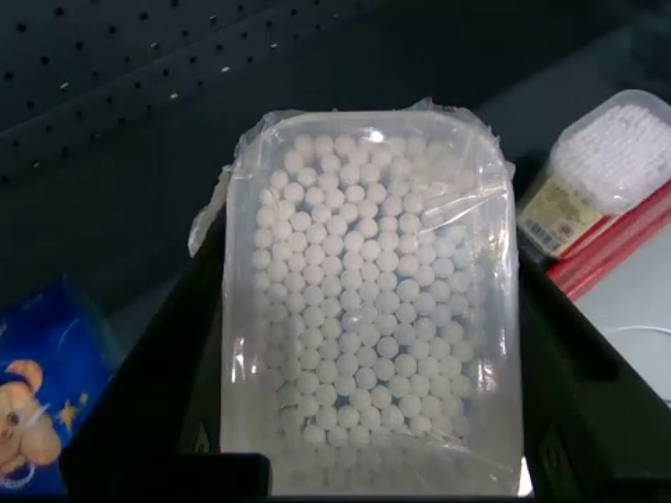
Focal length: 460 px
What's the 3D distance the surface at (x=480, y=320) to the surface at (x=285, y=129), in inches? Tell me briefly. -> The 3D distance between the surface at (x=480, y=320) and the surface at (x=285, y=129) comes to 2.4 inches.
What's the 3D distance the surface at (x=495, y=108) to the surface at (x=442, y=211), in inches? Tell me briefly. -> The 3D distance between the surface at (x=495, y=108) and the surface at (x=442, y=211) comes to 13.4 inches.
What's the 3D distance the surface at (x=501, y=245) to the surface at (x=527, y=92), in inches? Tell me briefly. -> The 3D distance between the surface at (x=501, y=245) and the surface at (x=527, y=92) comes to 14.4 inches.
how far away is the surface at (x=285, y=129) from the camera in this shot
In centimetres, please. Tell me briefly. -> The surface at (x=285, y=129) lies at roughly 10.8 centimetres from the camera.
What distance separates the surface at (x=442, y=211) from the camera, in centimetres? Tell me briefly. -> The range from the camera to the surface at (x=442, y=211) is 10.7 centimetres.
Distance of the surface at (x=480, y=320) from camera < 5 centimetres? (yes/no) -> no
